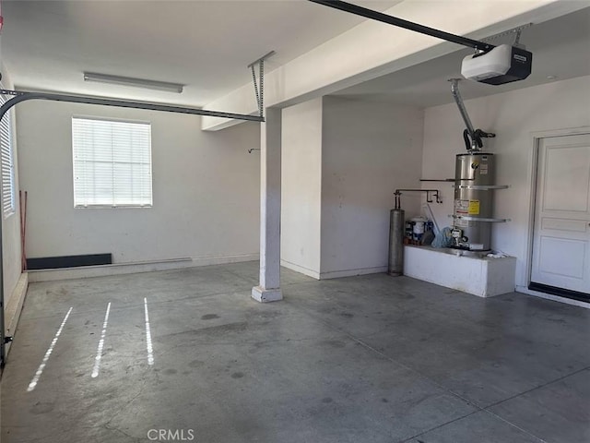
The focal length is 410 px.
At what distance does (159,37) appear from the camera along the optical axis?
12.3 ft

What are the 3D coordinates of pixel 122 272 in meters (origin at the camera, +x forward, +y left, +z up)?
(6.59, 2.81, -0.83)

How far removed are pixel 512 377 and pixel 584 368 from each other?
718 millimetres

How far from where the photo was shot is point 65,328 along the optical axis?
161 inches

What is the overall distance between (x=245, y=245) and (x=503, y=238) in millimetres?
4455

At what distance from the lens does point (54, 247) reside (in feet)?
20.6

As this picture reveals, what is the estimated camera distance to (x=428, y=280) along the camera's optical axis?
6.20 metres

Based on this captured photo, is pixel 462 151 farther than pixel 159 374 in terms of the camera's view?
Yes

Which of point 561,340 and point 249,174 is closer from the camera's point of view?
point 561,340

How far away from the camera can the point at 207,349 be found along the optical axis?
3.57 meters

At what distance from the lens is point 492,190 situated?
5.91 metres

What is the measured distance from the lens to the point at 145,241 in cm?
697

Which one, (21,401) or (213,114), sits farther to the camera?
(213,114)

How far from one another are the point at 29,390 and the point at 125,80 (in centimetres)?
386

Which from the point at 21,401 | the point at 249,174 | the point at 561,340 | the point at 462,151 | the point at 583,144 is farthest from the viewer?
the point at 249,174

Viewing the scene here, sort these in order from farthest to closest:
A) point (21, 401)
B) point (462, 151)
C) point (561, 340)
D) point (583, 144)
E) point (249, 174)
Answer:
point (249, 174), point (462, 151), point (583, 144), point (561, 340), point (21, 401)

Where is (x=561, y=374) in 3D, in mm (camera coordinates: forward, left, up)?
(3174, -2088, -1194)

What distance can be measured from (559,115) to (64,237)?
7.26 metres

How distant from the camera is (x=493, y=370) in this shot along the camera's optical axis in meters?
3.22

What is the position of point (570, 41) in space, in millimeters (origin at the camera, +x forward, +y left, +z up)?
(3762, -2552, 1663)

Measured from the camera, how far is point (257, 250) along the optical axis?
26.3 feet

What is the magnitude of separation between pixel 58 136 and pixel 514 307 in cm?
682

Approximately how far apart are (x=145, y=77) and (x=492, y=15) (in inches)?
167
